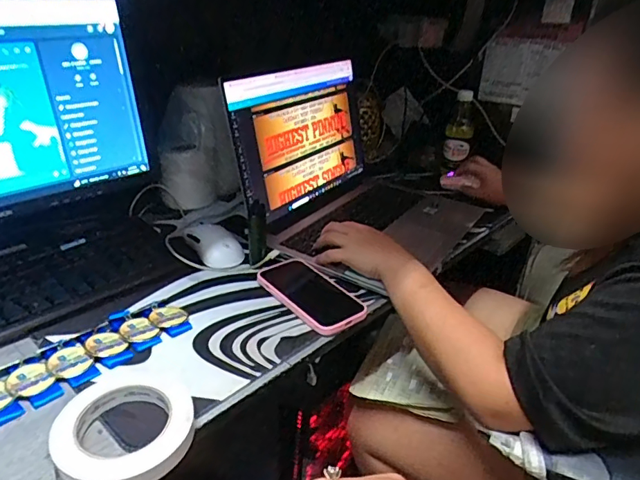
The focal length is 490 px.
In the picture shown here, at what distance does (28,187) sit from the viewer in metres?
0.63

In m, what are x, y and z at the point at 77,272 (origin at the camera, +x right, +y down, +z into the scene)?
(-0.308, 0.041, 0.618)

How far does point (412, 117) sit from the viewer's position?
118.5 centimetres

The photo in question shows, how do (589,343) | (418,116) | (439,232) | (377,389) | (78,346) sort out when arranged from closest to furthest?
(589,343) < (78,346) < (377,389) < (439,232) < (418,116)

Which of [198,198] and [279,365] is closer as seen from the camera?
[279,365]

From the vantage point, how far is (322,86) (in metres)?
0.87

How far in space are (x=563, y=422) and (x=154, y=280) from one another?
493mm

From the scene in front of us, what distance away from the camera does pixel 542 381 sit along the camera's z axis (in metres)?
0.46

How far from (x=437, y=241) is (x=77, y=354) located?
56.0 centimetres

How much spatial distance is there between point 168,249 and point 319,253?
0.21 m

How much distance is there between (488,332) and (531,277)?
651mm

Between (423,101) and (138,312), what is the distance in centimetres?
84.1

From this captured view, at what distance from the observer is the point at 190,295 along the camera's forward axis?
0.62m

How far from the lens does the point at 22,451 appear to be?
16.25 inches

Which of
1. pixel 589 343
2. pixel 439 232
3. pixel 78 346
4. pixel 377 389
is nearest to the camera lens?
pixel 589 343

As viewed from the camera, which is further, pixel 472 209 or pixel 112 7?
pixel 472 209

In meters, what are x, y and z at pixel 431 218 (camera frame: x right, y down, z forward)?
(0.193, -0.037, 0.841)

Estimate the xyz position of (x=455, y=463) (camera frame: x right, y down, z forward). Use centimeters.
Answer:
(17.7, 29.1, 63.3)

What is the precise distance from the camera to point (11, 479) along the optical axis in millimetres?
390

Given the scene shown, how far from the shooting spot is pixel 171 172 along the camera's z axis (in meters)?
0.82

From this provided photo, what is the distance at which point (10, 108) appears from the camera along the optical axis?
605 millimetres

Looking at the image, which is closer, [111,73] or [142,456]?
[142,456]

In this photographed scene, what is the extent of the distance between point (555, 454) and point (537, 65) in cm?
85.9
